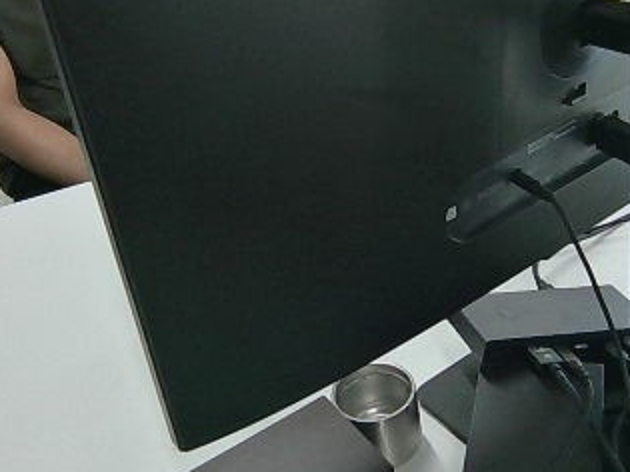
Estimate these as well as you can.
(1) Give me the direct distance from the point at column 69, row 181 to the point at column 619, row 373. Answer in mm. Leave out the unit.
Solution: 978
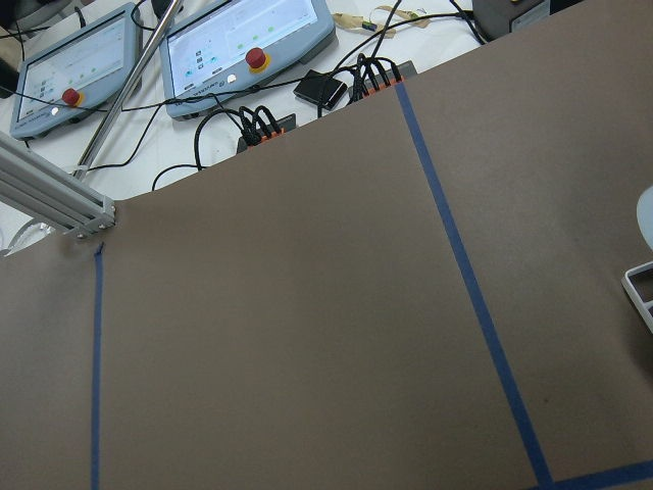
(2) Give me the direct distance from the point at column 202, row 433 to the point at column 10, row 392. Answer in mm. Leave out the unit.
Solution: 271
